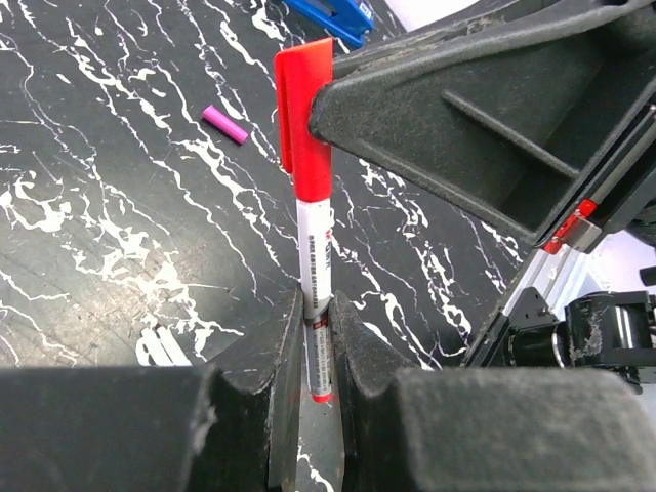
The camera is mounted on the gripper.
Guess how far the surface at (66, 89) is from the lens.
The camera is 30.2 cm from the surface at (66, 89).
Depth to the red cap at pixel (303, 120), please.
Depth: 10.0 cm.
distance camera the purple cap at pixel (224, 122)
Maybe 35.4 cm.
Does the surface at (288, 92) fall at a range of less than 5 cm from the camera? (yes/no)
No.
In terms of distance to the camera, which is greater: the surface at (188, 57) or the surface at (212, 297)?
The surface at (188, 57) sits farther back.
How much distance separates the camera from the surface at (419, 51)?
10.4 cm from the camera.
Which is nearer to us in this shot, the surface at (640, 219) or the surface at (78, 105)?
The nearer one is the surface at (640, 219).
